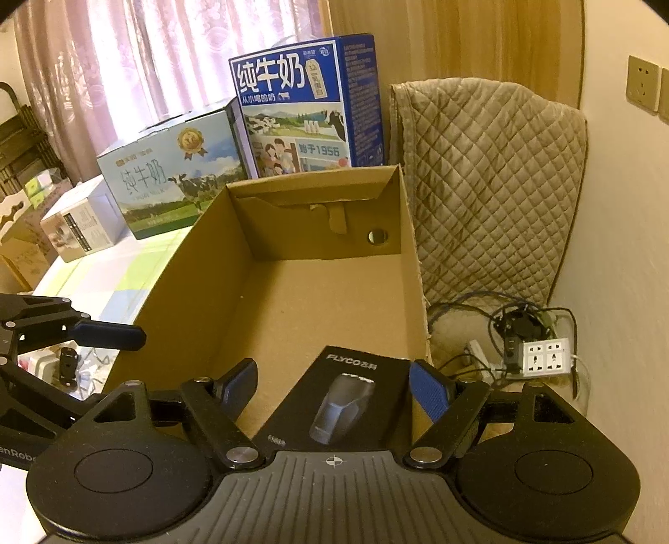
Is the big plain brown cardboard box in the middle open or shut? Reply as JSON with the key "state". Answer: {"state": "open"}
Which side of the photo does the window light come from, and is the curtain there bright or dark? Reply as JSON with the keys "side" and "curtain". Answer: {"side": "left", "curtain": "bright"}
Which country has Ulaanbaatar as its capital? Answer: Mongolia
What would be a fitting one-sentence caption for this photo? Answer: A black gripper reaches toward a cardboard box holding a black FLYCO package, with milk cartons and a quilted chair nearby.
Is the gap between the camera and the shaver box at [346, 401] smaller than 40 centimeters? Answer: Yes.
Can you tell me whether the blue milk carton at [307, 109] or the quilted cover at [489, 179] is closer to the camera? Answer: The blue milk carton is nearer.
